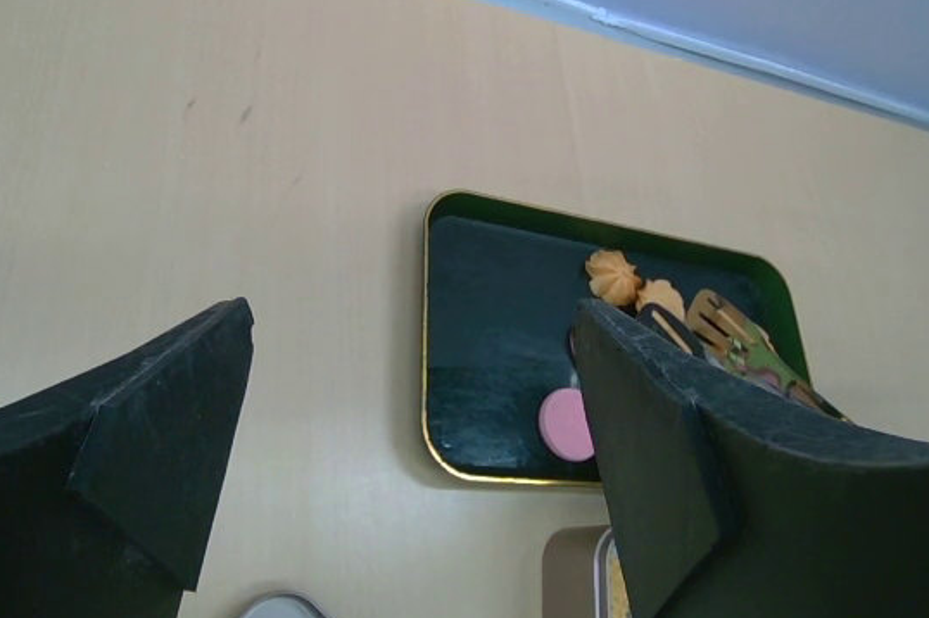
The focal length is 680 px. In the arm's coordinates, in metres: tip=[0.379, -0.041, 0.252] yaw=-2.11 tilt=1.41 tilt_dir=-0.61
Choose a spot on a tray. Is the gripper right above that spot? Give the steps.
Tray: at (505, 261)
Where the gripper would land: (248, 481)
Error right in the image ~ 0.151 m
Error up in the image ~ 0.151 m
Image right, in the arm's axes = (cos(yaw), sin(yaw)) = (cos(-2.11), sin(-2.11)) = (-0.513, -0.858)
Image up, in the arm's axes = (-sin(yaw), cos(yaw)) = (0.858, -0.513)
Move = error right * image right + error up * image up = 0.151 * (-0.513, -0.858) + 0.151 * (0.858, -0.513) = (0.052, -0.207) m
Target = tip + move = (0.379, -0.041) + (0.052, -0.207) = (0.431, -0.248) m
Distance to move = sqrt(0.052**2 + (-0.207)**2) = 0.213 m
Lined up (within 0.02 m)? 0.213 >= 0.02, so no
